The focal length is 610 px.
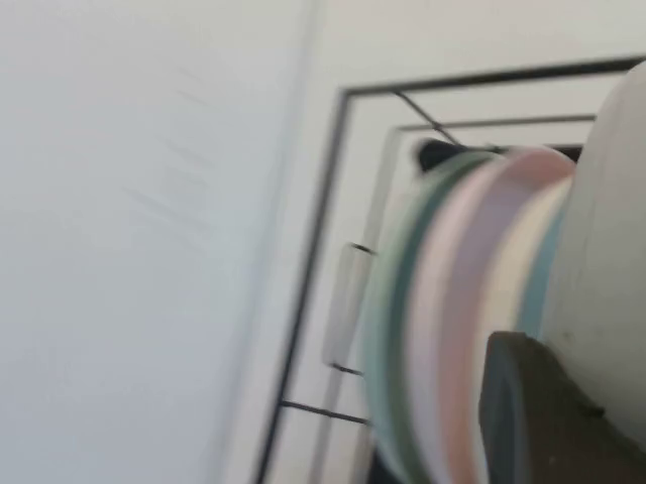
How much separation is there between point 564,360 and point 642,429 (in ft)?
0.06

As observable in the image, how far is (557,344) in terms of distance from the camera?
110 millimetres

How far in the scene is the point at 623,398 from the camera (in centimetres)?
9.4

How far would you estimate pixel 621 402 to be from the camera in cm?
9.5

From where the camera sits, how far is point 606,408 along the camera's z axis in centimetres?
9.7

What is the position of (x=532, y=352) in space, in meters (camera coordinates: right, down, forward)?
(0.038, 0.018, 0.108)

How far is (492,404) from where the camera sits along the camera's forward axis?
0.11 meters

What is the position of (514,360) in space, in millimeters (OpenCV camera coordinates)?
(33, 19, 103)

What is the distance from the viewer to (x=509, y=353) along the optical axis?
10.7 centimetres

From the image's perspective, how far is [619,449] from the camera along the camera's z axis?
78 mm

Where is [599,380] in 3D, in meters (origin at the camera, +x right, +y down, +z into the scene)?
(0.046, 0.021, 0.100)

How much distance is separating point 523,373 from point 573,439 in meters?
0.02

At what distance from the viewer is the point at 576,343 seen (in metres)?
0.11

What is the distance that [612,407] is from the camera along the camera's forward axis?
0.10 metres
